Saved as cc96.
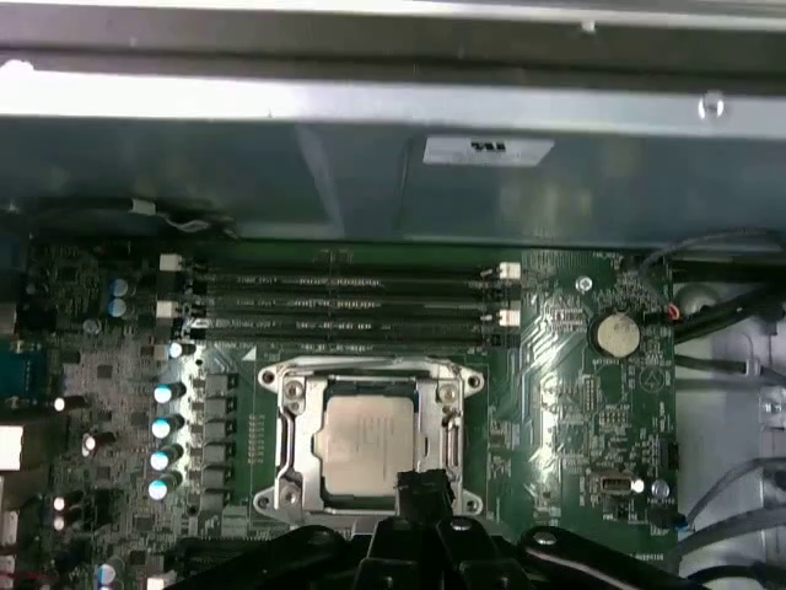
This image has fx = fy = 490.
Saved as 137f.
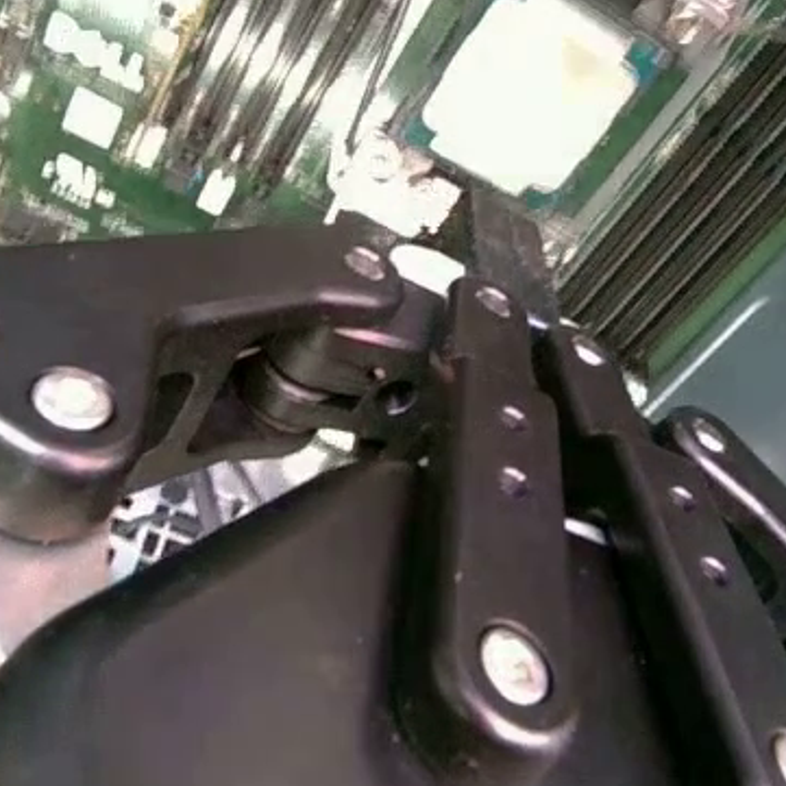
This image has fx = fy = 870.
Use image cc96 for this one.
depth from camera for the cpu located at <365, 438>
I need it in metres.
0.213 metres

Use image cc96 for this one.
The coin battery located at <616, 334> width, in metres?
0.021 metres

